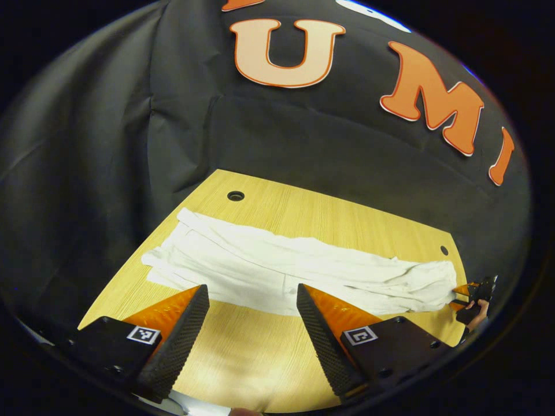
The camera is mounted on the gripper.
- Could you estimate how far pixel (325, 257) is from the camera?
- 41.7 centimeters
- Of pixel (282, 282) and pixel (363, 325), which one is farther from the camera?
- pixel (282, 282)
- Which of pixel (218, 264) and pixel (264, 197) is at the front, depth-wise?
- pixel (218, 264)
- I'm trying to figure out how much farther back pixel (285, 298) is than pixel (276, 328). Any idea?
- 5.1 centimeters
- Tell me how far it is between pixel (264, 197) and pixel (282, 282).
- 32.6 centimeters
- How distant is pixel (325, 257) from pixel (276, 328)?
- 21.7 centimeters
